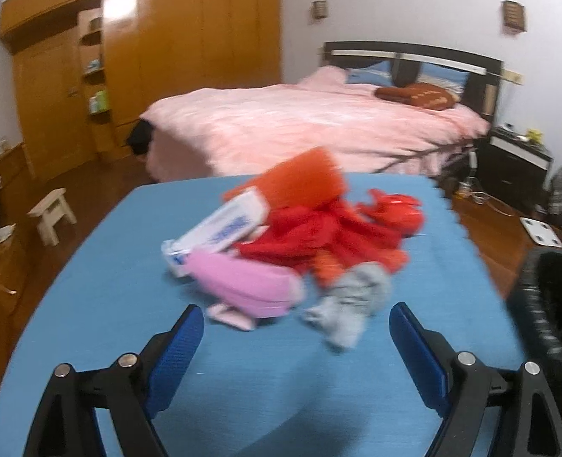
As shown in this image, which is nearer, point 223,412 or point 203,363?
point 223,412

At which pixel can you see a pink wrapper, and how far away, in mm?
(246, 285), 185 mm

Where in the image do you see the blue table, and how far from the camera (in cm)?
(254,391), 16.5 cm

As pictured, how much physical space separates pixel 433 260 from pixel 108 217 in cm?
50.4

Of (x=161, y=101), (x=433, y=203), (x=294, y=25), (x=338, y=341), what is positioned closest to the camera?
(x=338, y=341)

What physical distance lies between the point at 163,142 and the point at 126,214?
87.7cm

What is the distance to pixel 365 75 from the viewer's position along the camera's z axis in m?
1.884

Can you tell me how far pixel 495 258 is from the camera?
0.913 m

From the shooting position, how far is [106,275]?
0.888 feet

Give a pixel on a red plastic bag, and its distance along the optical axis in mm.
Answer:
[330, 238], 246 mm

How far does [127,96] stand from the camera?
219.1 cm

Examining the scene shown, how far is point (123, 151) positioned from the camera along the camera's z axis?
2468mm

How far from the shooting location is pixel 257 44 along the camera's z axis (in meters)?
2.740

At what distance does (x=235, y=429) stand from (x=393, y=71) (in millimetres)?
2557

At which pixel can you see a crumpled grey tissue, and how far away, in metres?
(351,302), 0.202 metres

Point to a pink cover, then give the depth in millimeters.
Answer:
(318, 124), 712 millimeters

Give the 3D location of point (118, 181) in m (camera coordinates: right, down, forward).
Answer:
(-1.413, -0.409, 1.914)

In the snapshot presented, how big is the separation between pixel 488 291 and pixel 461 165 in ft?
4.500

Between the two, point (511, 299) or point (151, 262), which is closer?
point (511, 299)

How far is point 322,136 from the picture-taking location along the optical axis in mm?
675

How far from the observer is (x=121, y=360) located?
6.6cm

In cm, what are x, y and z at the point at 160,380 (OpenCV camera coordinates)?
(-3.9, 4.8, 6.6)

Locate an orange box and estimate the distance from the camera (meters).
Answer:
[301,183], 0.251 meters
